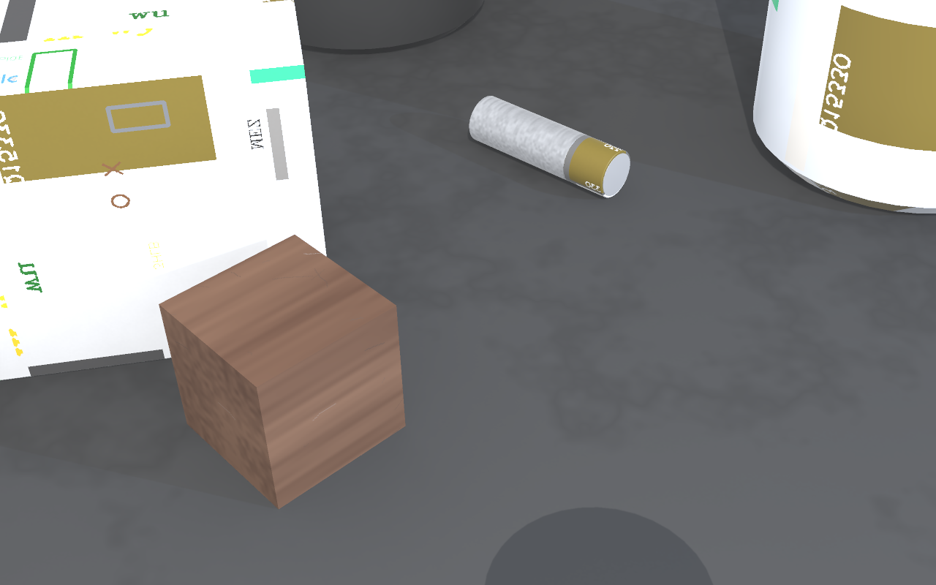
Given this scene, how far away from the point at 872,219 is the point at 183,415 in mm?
193

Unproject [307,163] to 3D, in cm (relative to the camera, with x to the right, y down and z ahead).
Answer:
(-3.6, -2.9, 26.6)

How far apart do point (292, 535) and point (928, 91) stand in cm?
19.3

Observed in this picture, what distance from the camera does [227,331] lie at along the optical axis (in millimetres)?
246

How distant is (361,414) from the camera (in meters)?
0.261

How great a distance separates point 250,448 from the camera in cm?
25.2

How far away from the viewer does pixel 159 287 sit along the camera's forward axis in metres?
0.280

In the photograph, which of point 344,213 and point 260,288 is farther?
point 344,213

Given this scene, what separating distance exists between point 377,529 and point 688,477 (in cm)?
6.8

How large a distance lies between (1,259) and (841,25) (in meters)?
0.214

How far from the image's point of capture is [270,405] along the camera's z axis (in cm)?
23.8

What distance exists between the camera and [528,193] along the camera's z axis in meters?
0.347

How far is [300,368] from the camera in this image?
0.787ft

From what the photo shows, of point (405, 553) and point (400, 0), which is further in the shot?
point (400, 0)

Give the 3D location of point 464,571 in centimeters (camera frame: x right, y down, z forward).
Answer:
(-0.1, 5.6, 24.2)

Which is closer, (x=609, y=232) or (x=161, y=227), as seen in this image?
(x=161, y=227)

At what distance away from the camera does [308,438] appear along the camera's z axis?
252 mm

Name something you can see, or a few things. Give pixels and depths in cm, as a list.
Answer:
- battery (550,146): 34.5 cm
